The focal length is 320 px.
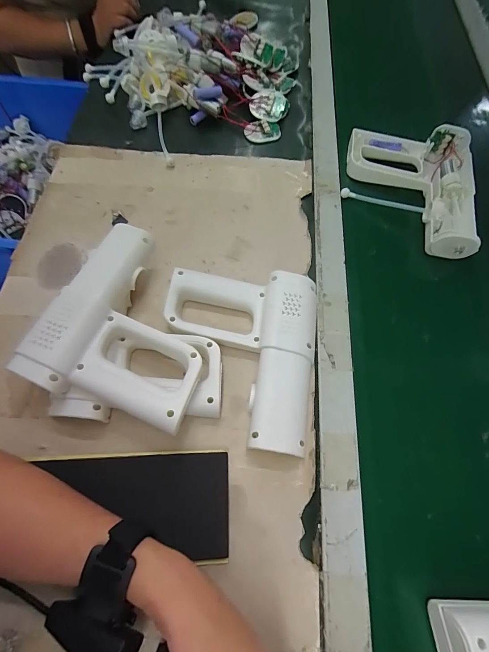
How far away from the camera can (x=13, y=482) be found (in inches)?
10.39

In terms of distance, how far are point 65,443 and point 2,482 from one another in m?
0.078

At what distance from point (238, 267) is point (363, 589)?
369 mm

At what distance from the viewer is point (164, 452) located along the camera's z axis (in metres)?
0.334

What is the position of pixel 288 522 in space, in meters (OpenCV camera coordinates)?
(0.043, 0.192, 0.313)

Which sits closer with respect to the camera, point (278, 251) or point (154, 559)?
point (154, 559)

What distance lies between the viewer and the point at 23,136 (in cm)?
70.1

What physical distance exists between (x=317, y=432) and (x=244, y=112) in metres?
0.500

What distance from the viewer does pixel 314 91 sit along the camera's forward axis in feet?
1.756

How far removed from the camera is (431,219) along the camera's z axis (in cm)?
44.2

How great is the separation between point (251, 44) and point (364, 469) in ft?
2.138

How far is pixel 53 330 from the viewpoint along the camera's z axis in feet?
1.039

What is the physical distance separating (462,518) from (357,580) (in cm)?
13.6

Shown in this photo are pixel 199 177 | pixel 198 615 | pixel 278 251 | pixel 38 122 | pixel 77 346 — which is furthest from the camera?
pixel 38 122

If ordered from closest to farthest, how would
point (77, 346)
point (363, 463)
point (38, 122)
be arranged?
point (77, 346) < point (363, 463) < point (38, 122)

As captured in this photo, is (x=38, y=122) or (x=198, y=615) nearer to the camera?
(x=198, y=615)

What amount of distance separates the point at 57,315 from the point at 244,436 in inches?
8.94

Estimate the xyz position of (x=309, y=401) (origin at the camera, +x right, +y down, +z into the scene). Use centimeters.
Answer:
(7.1, 8.2, 35.0)

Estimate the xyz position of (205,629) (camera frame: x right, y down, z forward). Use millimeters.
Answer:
(-26, 204, 217)

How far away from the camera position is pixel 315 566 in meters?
0.304

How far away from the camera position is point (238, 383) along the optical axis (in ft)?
1.172

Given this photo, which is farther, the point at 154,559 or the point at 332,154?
the point at 332,154

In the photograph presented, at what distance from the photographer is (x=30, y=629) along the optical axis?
0.279m
